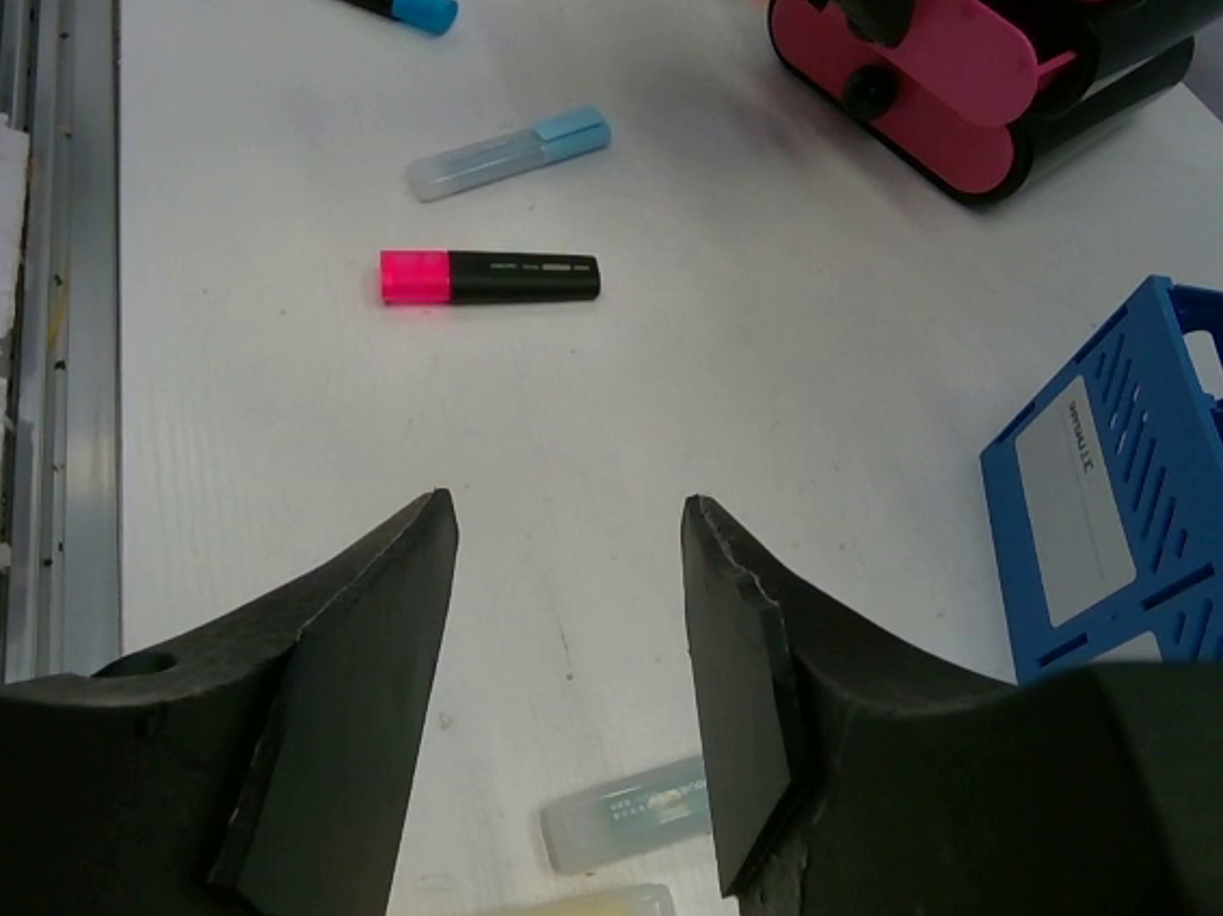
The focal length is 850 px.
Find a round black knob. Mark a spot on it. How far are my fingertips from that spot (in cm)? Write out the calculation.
Where the fingertips would meet: at (565, 517), depth ≈ 14.9 cm
Round black knob: at (871, 87), depth ≈ 48.1 cm
Ahead = object depth - fingertip depth = 48.1 - 14.9 = 33.2 cm
Right of the fingertips ≈ 16.1 cm
Down from the fingertips ≈ -20.9 cm
Distance = √(ahead² + right² + down²) = √(33.2² + 16.1² + (-20.9)²) = 42.4 cm
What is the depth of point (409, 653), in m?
0.12
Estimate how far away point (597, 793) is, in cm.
29.6
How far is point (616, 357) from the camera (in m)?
0.40
